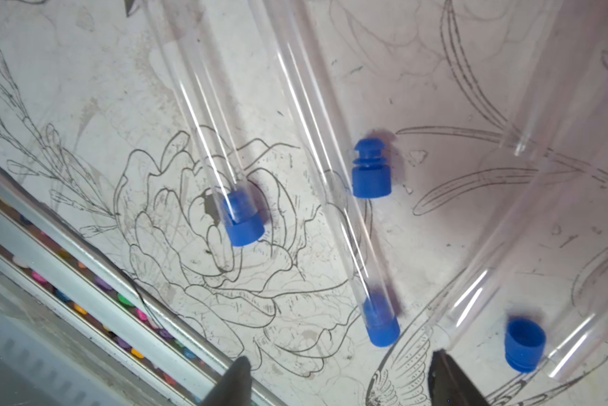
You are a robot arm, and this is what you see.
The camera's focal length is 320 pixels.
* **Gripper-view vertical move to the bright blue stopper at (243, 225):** up
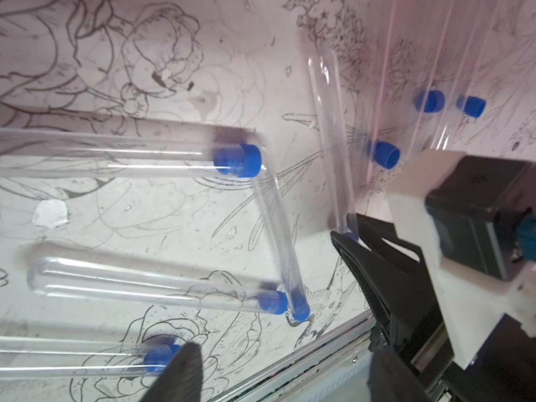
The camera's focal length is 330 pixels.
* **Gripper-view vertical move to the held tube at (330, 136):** up
